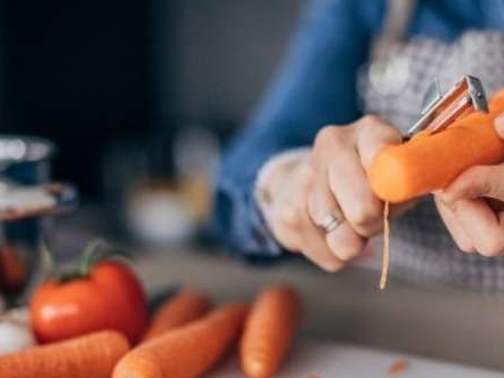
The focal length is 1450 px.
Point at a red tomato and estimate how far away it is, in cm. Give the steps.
Location: (90, 304)
Edges: (30, 314), (145, 295)
Size in the image = sqrt((145 - 30)**2 + (314 - 295)**2) = 117 px
Real size ~ 8.1 cm
Depth = focal length * real size / size in the image = 1450 * 8.1 / 117 = 100.4 cm
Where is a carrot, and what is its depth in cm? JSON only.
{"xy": [447, 152], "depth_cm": 81.4}
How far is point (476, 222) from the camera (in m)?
0.87
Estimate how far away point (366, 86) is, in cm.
132.8
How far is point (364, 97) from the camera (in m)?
1.34
